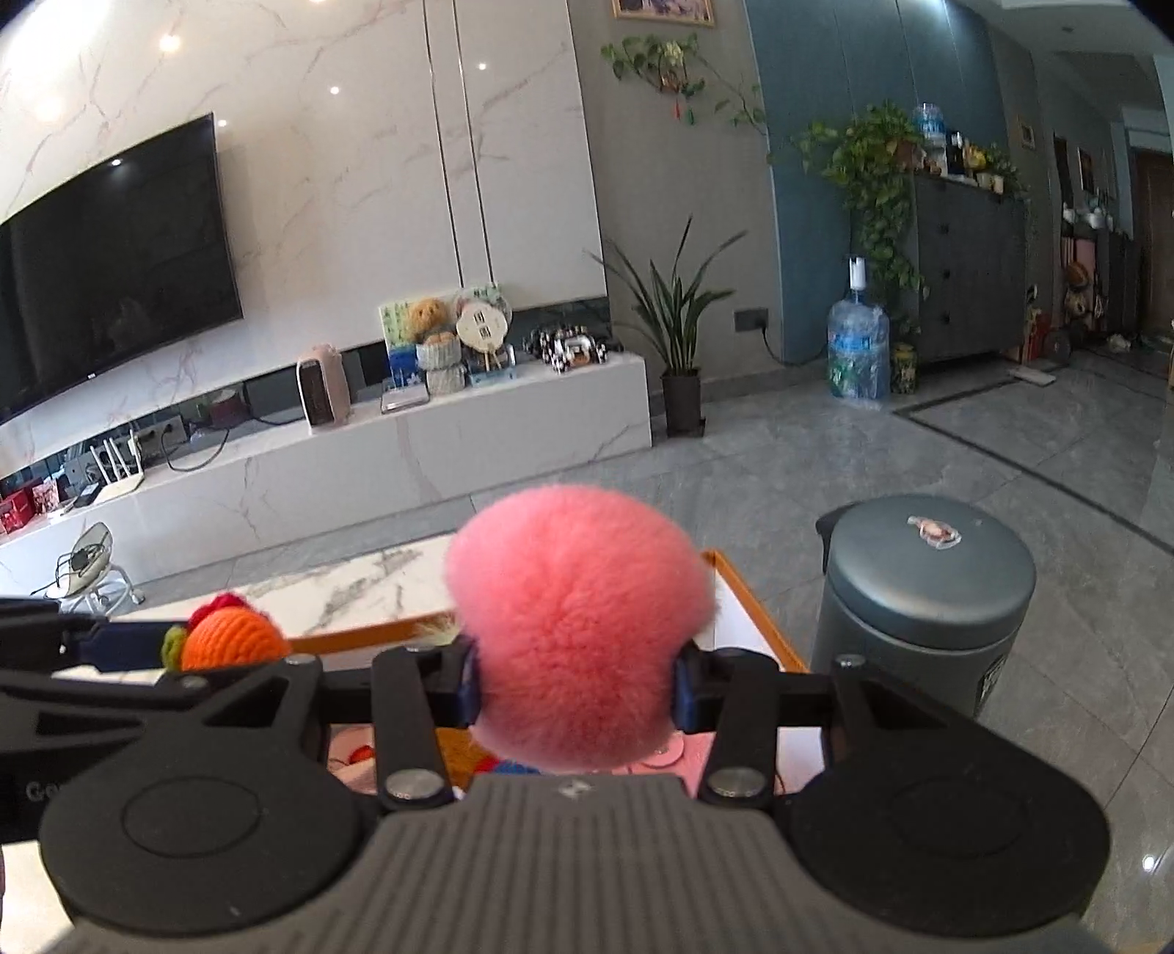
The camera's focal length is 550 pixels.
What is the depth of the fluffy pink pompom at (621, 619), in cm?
11.5
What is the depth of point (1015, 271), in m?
2.06
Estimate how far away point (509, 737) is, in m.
0.11
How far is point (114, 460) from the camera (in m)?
1.38
